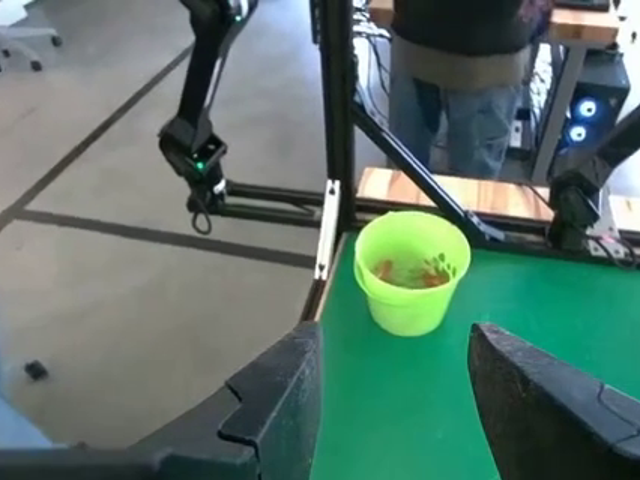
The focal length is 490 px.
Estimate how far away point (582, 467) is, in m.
0.064
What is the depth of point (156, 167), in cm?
243.0
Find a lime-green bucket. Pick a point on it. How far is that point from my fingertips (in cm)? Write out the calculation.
Where the fingertips would meet: pixel (410, 351), depth ~ 10.9 cm
Lime-green bucket: pixel (413, 240), depth ~ 69.7 cm
Ahead = object depth - fingertip depth = 69.7 - 10.9 = 58.8 cm
Right of the fingertips ~ 6.2 cm
Down from the fingertips ~ -5.8 cm
Total distance = sqrt(ahead**2 + right**2 + down**2) = sqrt(58.8**2 + 6.2**2 + (-5.8)**2) = 59.4 cm
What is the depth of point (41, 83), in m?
3.051
